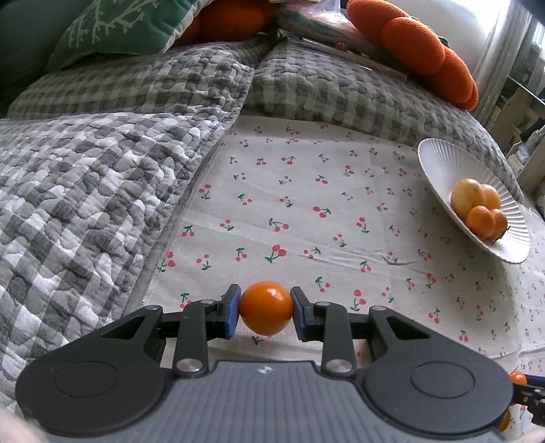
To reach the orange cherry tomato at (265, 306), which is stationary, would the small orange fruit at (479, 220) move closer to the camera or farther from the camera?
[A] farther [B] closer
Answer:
B
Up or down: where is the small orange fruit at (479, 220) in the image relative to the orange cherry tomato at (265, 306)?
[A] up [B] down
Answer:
A
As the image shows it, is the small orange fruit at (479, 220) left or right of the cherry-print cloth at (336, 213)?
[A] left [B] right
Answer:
B
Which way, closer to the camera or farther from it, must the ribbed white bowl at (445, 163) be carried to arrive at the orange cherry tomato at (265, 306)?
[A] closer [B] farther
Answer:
A
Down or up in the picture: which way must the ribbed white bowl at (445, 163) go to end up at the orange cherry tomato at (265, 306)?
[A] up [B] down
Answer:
B
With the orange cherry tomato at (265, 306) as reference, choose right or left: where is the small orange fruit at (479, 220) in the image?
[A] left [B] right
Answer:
B
